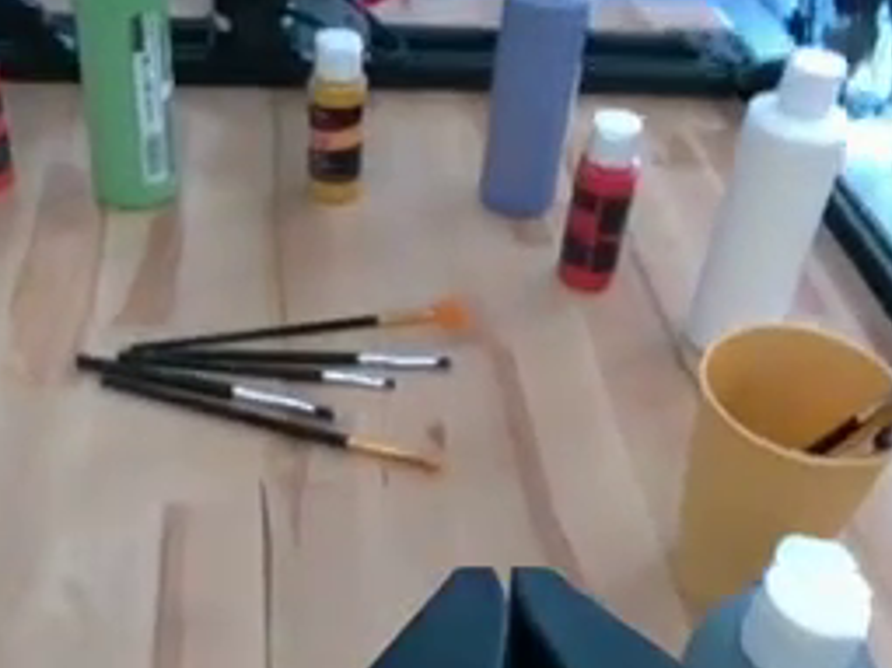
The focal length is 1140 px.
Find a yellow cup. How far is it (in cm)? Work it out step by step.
Position in the image: (788, 375)
Edges: (685, 460), (873, 482)
Size in the image = √((873 − 685)² + (482 − 460)²) = 189 px
Actual size ≈ 7.0 cm
Depth = focal length × actual size / size in the image = 1140 × 7.0 / 189 = 42.2 cm
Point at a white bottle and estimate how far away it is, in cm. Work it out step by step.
Position in the image: (795, 124)
Edges: (727, 189), (821, 217)
Size in the image = √((821 − 727)² + (217 − 189)²) = 98 px
Actual size ≈ 4.7 cm
Depth = focal length × actual size / size in the image = 1140 × 4.7 / 98 = 54.7 cm
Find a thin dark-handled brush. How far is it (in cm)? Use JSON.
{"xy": [173, 375], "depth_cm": 56.0}
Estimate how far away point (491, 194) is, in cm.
70.6
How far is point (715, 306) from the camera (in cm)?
59.9
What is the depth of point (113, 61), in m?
0.62
